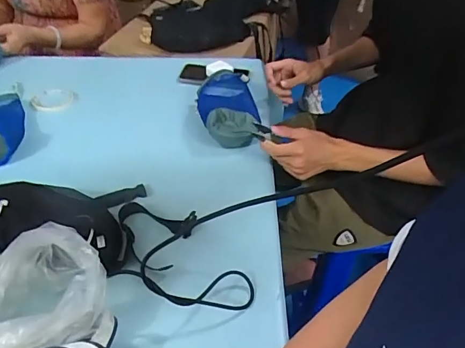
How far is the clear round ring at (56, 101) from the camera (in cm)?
96.1
